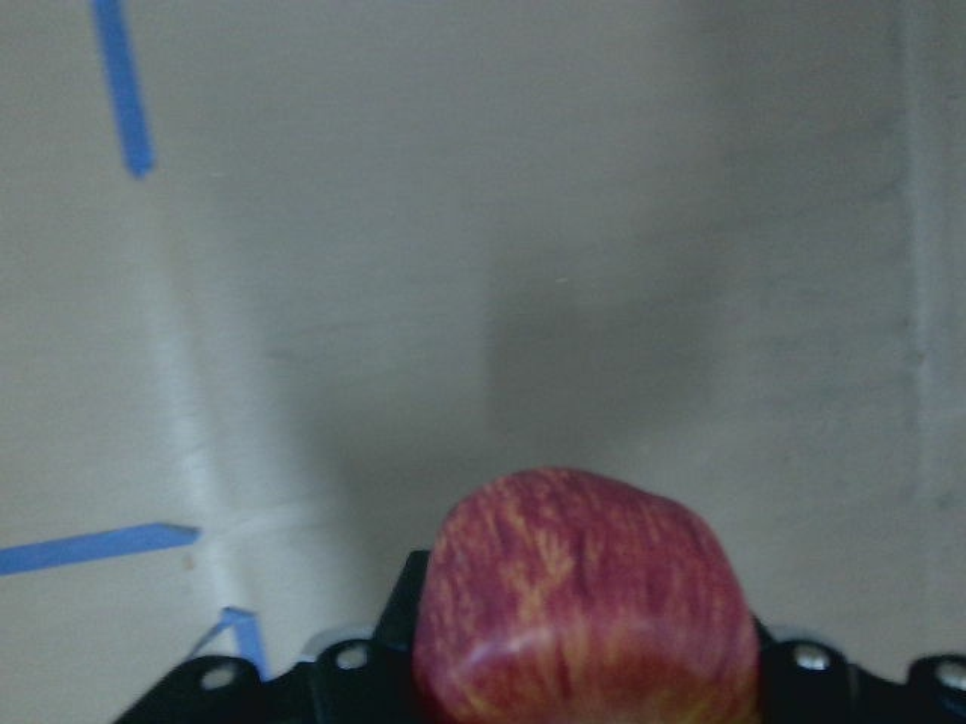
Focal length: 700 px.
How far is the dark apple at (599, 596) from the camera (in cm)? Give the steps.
Physical size ≈ 5.1 cm
Edges: (423, 596), (741, 596)
Size in pixels = 741 − 423 = 318 px
Distance from the camera = focal length × physical size ÷ size in pixels = 700 × 5.1 ÷ 318 = 11.2 cm
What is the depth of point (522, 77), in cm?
19.4
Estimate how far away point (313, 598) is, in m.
0.215
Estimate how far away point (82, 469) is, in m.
0.209
